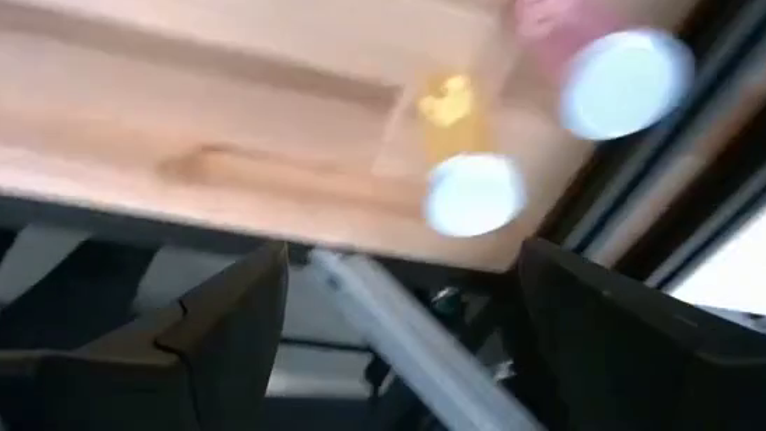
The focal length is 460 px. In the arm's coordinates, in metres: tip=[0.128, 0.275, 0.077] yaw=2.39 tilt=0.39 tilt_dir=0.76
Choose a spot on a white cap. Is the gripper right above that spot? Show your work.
White cap: pixel (475, 191)
Where the gripper would land: (402, 76)
Error right in the image ≈ 0.018 m
Error up in the image ≈ 0.001 m
Image right, in the arm's axes = (cos(yaw), sin(yaw)) = (cos(2.39), sin(2.39)) = (-0.731, 0.683)
Image up, in the arm's axes = (-sin(yaw), cos(yaw)) = (-0.683, -0.731)
Move = error right * image right + error up * image up = 0.018 * (-0.731, 0.683) + 0.001 * (-0.683, -0.731) = (-0.014, 0.012) m
Goal = tip + move = (0.128, 0.275) + (-0.014, 0.012) = (0.114, 0.287) m
Distance to move = sqrt((-0.014)^2 + 0.012^2) = 0.018 m
Lined up (within 0.02 m)? 0.018 < 0.02, so yes
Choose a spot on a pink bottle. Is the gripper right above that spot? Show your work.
Pink bottle: pixel (621, 66)
Where the gripper would land: (402, 76)
Error right in the image ≈ 0.046 m
Error up in the image ≈ 0.037 m
Image right, in the arm's axes = (cos(yaw), sin(yaw)) = (cos(2.39), sin(2.39)) = (-0.731, 0.683)
Image up, in the arm's axes = (-sin(yaw), cos(yaw)) = (-0.683, -0.731)
Move = error right * image right + error up * image up = 0.046 * (-0.731, 0.683) + 0.037 * (-0.683, -0.731) = (-0.059, 0.004) m
Goal = tip + move = (0.128, 0.275) + (-0.059, 0.004) = (0.069, 0.279) m
Distance to move = sqrt((-0.059)^2 + 0.004^2) = 0.059 m
Lined up (within 0.02 m)? 0.059 >= 0.02, so no
